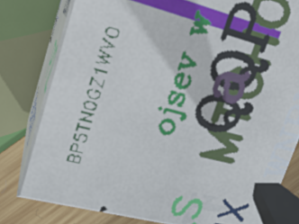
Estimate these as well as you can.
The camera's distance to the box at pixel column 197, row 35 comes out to 9.8 centimetres.
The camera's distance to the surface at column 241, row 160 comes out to 11.2 centimetres.
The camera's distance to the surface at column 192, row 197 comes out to 11.2 centimetres.
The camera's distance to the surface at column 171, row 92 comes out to 10.1 centimetres.
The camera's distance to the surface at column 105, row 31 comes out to 9.2 centimetres.
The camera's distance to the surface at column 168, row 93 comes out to 10.1 centimetres.
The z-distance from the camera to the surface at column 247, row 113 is 10.8 centimetres.
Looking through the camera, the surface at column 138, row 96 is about 9.9 centimetres away.
